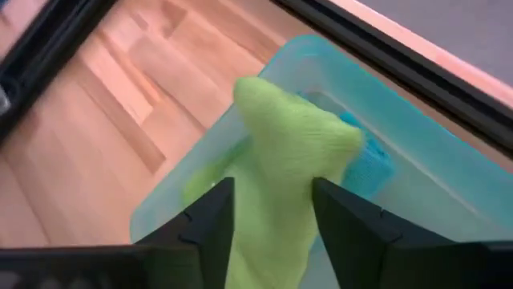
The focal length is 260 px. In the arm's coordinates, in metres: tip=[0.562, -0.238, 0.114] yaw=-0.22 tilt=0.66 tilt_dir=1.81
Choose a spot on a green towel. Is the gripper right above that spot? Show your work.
Green towel: at (301, 145)
Going straight down, the gripper lands at: (284, 188)
Gap right in the picture ≈ 0.009 m
Gap up in the picture ≈ 0.017 m
Picture right, in the arm's axes = (cos(yaw), sin(yaw)) = (cos(-0.22), sin(-0.22)) = (0.976, -0.218)
Picture up, in the arm's axes = (-sin(yaw), cos(yaw)) = (0.218, 0.976)
Move = gap right · picture right + gap up · picture up = 0.009 · (0.976, -0.218) + 0.017 · (0.218, 0.976) = (0.012, 0.015) m
New position = tip + move = (0.562, -0.238) + (0.012, 0.015) = (0.574, -0.223) m
Distance to move = √(0.012² + 0.015²) = 0.019 m
Lined up (within 0.02 m)? 0.019 < 0.02, so yes
